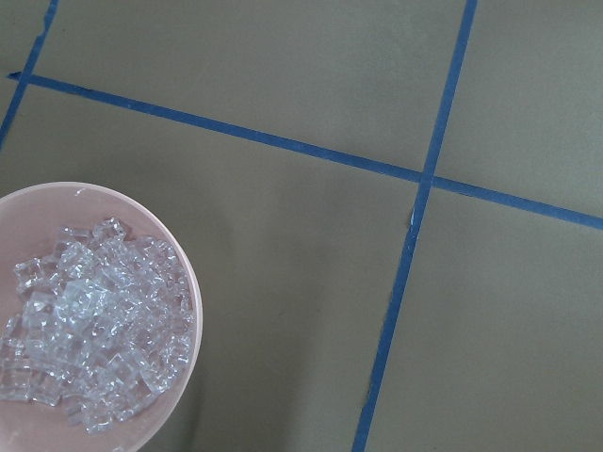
### What's the depth of the surface at <227, 82> in this frame in m? Just the number.
0.419

### How far is the surface at <342, 133> located from the surface at <18, 85> in m? Just the number.
0.325

### Depth estimate for the surface at <536, 277>, please. Answer in m. Just the number.
0.377

### The surface at <57, 252>: more than 0.7 metres from the lens or not? (yes/no)
No.

### What is the depth value of the surface at <18, 85> in m? Just the number.
0.431

